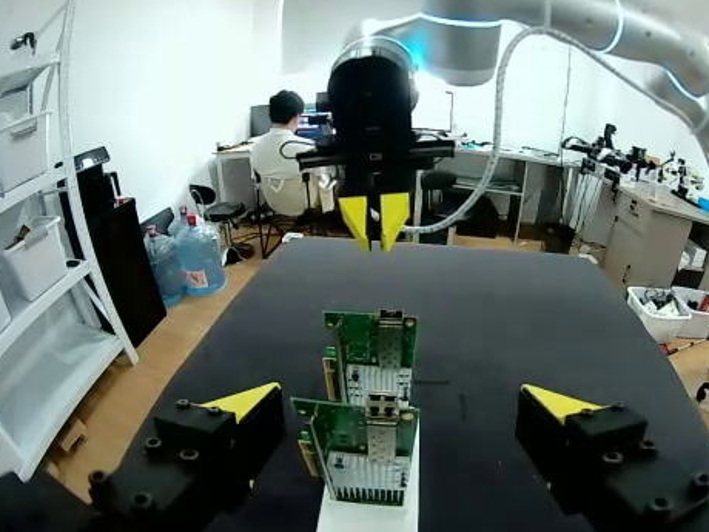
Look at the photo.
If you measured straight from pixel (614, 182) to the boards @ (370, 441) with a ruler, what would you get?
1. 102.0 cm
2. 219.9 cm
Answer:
2.
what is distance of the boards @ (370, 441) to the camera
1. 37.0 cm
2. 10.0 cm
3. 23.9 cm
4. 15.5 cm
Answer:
4.
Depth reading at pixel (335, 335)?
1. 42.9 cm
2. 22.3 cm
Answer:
2.
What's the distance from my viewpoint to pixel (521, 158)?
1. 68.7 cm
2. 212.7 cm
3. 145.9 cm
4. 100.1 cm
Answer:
2.
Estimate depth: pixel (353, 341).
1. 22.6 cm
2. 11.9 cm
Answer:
1.
